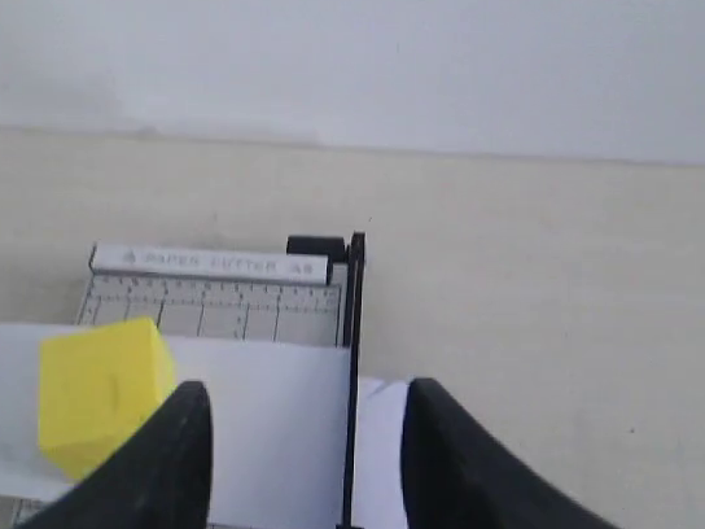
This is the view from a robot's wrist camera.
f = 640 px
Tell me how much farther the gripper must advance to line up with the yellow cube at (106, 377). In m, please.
0.188
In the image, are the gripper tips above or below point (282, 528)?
Above
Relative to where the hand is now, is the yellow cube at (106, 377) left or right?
left
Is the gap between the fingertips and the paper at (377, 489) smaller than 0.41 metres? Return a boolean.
True
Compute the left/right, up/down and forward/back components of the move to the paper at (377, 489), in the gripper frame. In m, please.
right: 0.040, down: 0.176, forward: 0.188
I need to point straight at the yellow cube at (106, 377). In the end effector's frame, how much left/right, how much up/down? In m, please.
left: 0.103, down: 0.104
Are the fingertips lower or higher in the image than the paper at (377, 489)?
Higher
